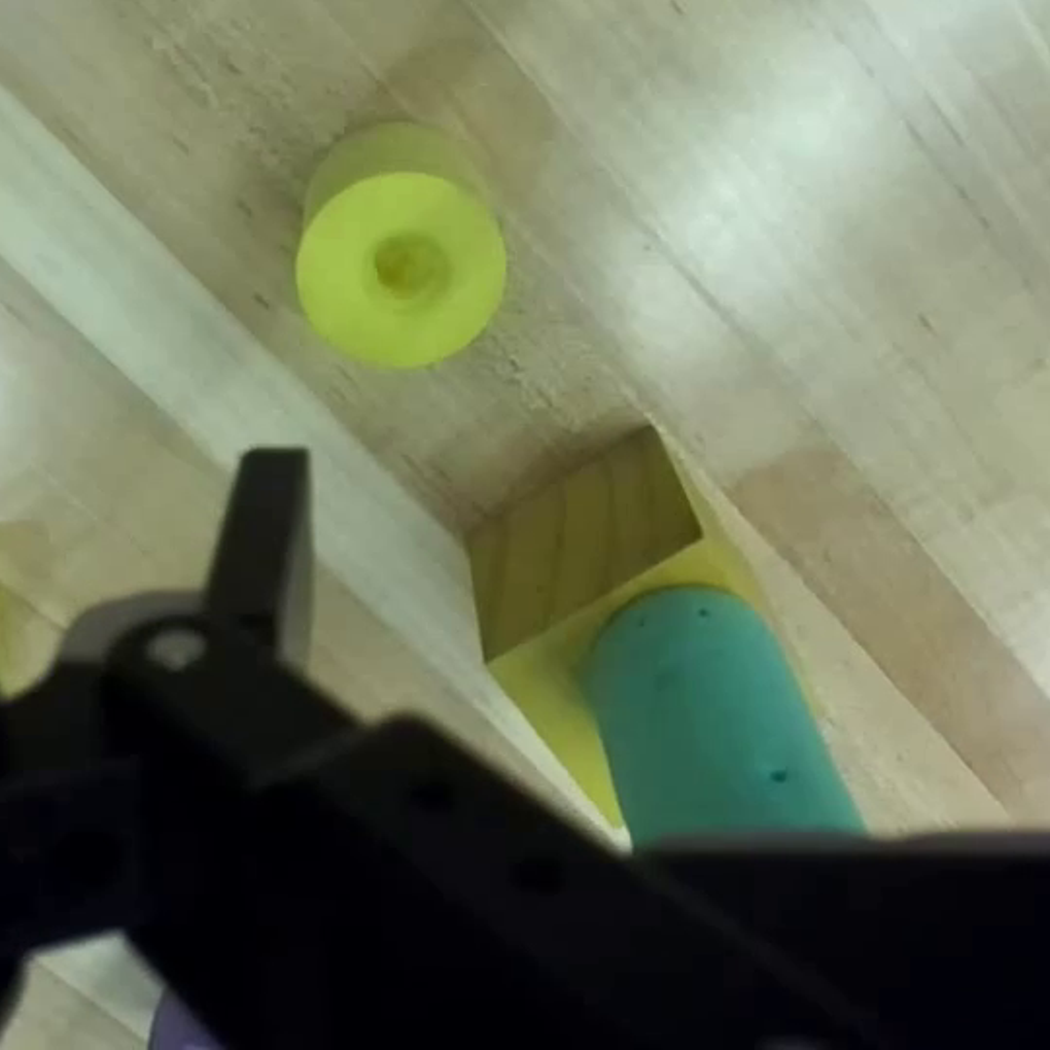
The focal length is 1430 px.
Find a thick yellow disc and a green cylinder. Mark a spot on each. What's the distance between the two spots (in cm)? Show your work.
Thick yellow disc: at (399, 321), depth ≈ 25.8 cm
Green cylinder: at (718, 720), depth ≈ 23.8 cm
Offset in the image plane ≈ 8.6 cm
Depth offset = 25.8 - 23.8 = 2.0 cm
Straight-line distance = √(offset in the image plane² + depth offset²) = √(8.6² + 2.0²) = 8.8 cm
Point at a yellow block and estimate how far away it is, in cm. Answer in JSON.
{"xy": [586, 535], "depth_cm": 29.0}
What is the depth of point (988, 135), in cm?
29.2
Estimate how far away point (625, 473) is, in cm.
30.2
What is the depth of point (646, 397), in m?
0.310
